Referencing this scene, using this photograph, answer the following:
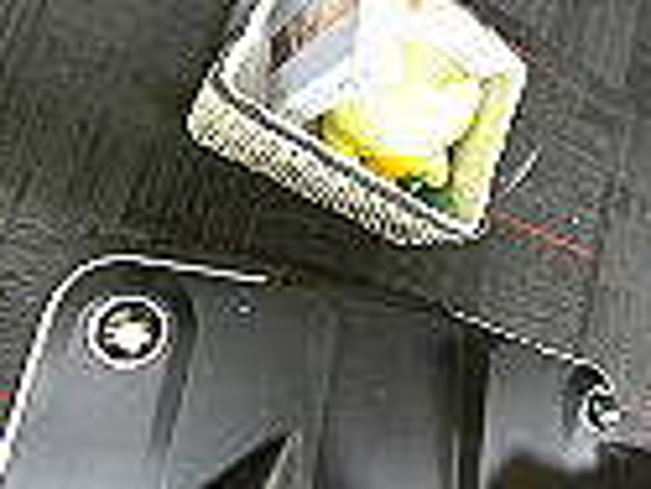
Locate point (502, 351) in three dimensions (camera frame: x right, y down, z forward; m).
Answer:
(0.202, 0.122, 0.516)

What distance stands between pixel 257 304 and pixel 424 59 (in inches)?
15.28

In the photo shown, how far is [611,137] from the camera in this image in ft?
3.280

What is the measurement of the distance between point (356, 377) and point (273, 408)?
0.106m

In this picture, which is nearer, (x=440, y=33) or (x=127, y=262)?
(x=127, y=262)

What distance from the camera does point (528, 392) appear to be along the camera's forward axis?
0.523 m

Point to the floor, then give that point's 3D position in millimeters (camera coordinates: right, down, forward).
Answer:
[44,132], at (-330, -131, 575)

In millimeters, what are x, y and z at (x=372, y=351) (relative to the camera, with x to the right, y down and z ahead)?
(50, 113, 487)

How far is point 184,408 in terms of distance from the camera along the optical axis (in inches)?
14.49

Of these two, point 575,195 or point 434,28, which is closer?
point 434,28

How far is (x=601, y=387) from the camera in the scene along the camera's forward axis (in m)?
0.552

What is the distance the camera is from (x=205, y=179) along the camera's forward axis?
2.133 feet

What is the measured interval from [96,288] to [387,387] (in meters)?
0.294

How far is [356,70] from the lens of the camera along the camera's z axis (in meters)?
0.447

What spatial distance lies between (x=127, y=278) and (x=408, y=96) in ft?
1.293

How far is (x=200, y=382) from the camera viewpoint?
0.376m

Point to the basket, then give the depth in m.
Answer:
(320, 163), 0.553 m

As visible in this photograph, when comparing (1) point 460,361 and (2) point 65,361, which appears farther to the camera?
(1) point 460,361

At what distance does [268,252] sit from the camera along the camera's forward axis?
68.5 centimetres
